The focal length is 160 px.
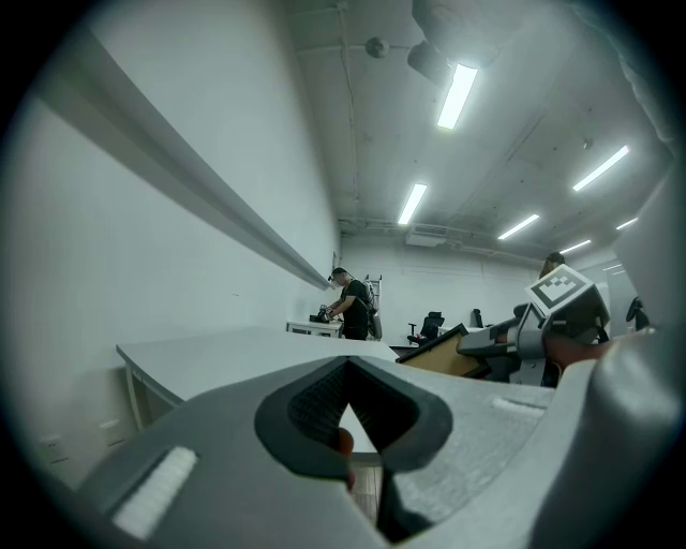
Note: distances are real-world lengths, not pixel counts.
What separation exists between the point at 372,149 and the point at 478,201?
2.46 m

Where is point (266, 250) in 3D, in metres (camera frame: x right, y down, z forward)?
(-0.631, -0.206, 1.237)

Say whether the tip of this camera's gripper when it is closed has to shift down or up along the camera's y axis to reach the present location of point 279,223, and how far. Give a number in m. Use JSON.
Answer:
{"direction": "up", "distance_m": 0.439}

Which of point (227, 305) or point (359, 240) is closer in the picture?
point (227, 305)

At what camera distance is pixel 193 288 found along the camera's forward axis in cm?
60.0

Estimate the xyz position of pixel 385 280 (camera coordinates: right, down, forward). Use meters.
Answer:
(1.037, 0.119, 3.993)

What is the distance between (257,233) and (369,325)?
168.7cm

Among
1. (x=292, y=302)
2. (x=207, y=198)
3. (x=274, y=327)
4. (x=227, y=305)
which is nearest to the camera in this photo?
(x=207, y=198)

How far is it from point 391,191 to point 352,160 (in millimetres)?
1236

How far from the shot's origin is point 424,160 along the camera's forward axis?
2.07 m

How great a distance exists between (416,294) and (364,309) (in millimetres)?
2413

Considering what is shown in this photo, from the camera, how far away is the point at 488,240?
3.74m

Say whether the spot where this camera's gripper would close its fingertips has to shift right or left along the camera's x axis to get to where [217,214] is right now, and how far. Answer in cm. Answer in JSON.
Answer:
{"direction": "left", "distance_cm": 68.7}

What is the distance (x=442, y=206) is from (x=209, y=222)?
3.89 meters

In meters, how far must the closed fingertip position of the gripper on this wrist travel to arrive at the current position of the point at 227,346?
0.73

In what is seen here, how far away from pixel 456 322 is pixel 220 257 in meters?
4.72

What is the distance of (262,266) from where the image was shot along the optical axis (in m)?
1.19

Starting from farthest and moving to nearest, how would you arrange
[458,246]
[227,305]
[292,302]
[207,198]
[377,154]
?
[458,246]
[377,154]
[292,302]
[227,305]
[207,198]

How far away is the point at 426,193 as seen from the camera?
277.8 centimetres

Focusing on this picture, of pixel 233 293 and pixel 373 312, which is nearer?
pixel 233 293

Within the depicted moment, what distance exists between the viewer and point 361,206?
3.41 meters

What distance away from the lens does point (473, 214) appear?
309.5 cm

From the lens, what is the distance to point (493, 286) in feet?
12.19

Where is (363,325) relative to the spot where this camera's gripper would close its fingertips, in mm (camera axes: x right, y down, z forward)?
(242, 573, 1869)

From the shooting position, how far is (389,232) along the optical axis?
4204mm

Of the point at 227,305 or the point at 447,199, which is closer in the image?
the point at 227,305

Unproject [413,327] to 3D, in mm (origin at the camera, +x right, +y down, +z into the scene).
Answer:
(1479, 1112, 3228)
